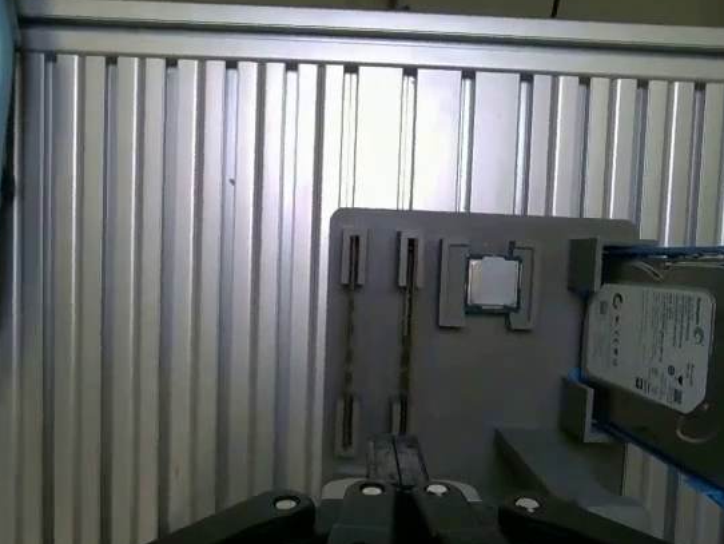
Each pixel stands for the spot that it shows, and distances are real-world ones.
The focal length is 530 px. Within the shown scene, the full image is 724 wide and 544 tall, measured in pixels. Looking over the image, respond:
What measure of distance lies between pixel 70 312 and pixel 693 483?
37.2 centimetres

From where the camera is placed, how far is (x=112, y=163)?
0.352 m

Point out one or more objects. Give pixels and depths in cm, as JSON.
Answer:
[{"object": "silver hard drive", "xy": [675, 349], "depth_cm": 25.8}, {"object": "ram", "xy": [349, 344], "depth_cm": 34.8}, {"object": "processor chip", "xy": [493, 282], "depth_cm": 33.9}, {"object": "grey fixture", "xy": [461, 361], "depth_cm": 35.1}]

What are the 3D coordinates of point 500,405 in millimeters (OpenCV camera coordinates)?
(93, 90, 353)

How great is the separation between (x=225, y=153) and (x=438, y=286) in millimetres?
167

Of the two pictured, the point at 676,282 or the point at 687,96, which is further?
the point at 687,96

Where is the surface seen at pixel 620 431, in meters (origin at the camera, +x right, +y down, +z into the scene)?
(0.149, 0.092, 0.302)

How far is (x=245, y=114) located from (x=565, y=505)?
1.027 ft

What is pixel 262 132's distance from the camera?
35.2 cm

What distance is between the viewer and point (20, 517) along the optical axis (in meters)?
0.354

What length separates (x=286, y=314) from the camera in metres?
0.356

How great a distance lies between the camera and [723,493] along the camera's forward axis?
22.6cm

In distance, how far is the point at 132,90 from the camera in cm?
34.8

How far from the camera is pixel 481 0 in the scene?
41.1cm

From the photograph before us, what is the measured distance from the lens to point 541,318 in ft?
1.155

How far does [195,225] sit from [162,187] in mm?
33

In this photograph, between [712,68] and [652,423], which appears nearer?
[652,423]
